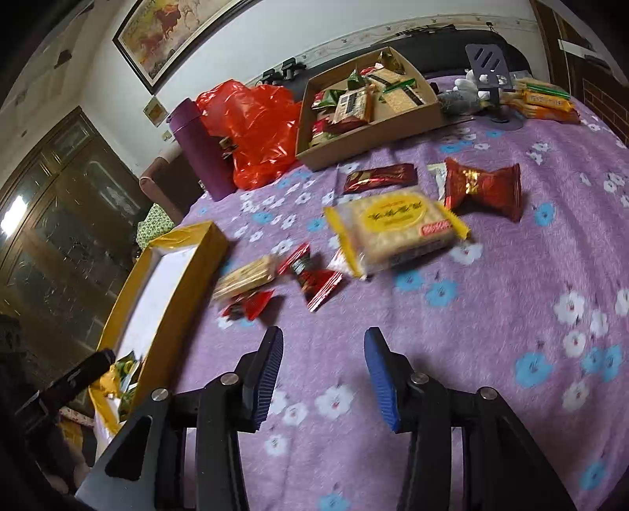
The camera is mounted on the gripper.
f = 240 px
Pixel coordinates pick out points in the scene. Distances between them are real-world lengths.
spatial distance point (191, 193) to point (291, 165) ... 121 cm.
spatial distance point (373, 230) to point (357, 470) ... 17 cm.
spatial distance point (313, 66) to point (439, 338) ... 174 cm.
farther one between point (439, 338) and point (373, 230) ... Point (373, 230).
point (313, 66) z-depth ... 118 cm.
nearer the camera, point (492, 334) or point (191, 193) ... Point (492, 334).
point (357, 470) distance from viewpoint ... 11 cm.
